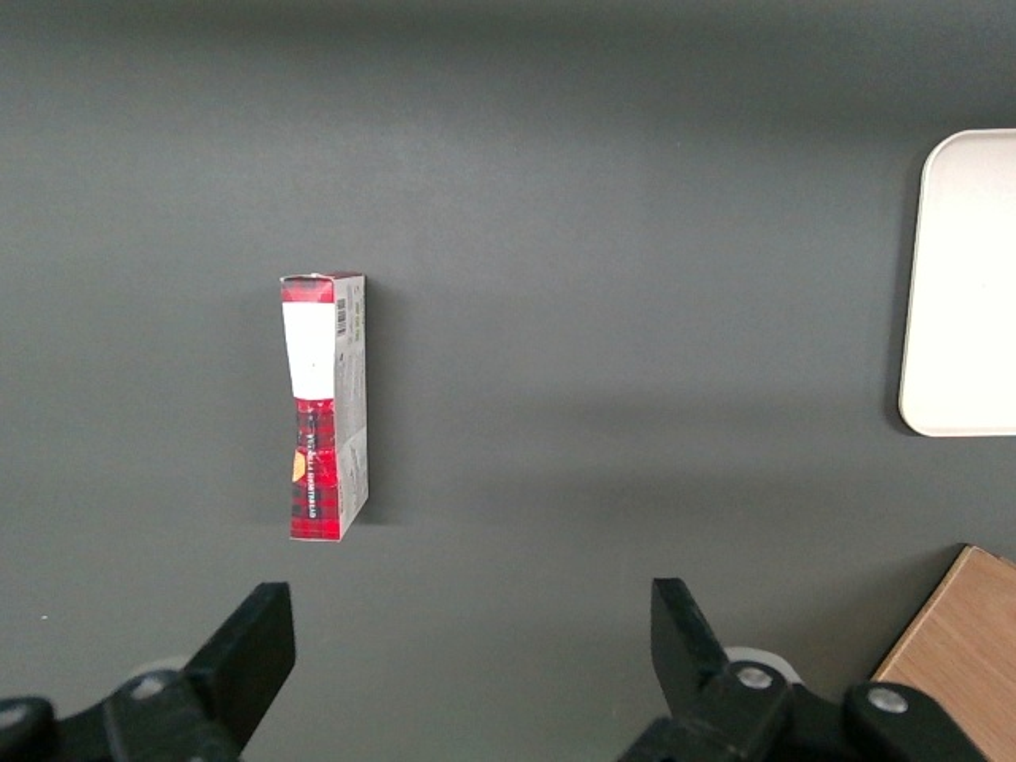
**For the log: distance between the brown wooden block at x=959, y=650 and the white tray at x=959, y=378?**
I'd say 23.9 centimeters.

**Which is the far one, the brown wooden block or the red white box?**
That's the brown wooden block.

